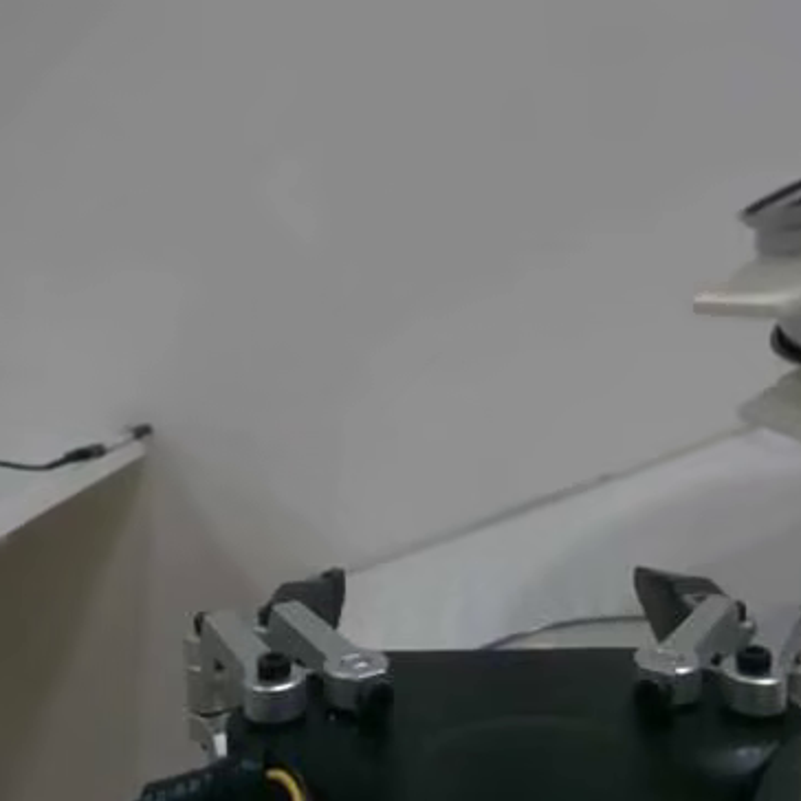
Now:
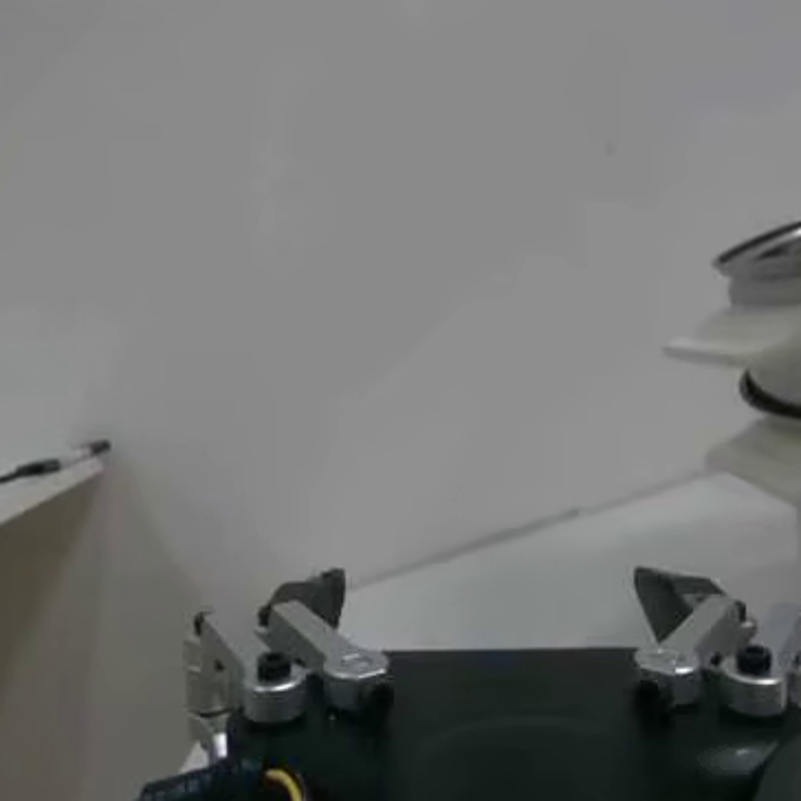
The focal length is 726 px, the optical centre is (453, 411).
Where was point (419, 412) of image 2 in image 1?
[449, 383]
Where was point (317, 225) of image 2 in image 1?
[341, 201]
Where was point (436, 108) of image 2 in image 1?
[454, 76]
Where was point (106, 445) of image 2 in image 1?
[148, 429]
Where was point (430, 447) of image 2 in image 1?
[462, 417]
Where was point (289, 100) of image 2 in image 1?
[306, 76]
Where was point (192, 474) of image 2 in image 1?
[231, 453]
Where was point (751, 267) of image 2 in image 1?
[780, 216]
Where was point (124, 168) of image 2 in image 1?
[148, 155]
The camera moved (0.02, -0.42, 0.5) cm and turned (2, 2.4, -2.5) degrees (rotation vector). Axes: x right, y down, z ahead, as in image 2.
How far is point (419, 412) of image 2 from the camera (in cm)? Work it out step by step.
Same point in image 1: (449, 383)
Lens distortion: small
Corrected for the turn = (449, 383) rotated by (-2, -2.4, 2.5) degrees = (419, 408)
Parallax in y = 408 − 412 = -4 px, too small to triangulate
Depth ≈ 70.0 cm
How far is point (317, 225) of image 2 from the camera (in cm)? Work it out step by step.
Same point in image 1: (341, 201)
Lens distortion: small
Corrected for the turn = (341, 201) rotated by (-2, -2.4, 2.5) degrees = (320, 222)
Parallax in x = 320 − 317 = 3 px, too small to triangulate
Depth ≈ 67.0 cm
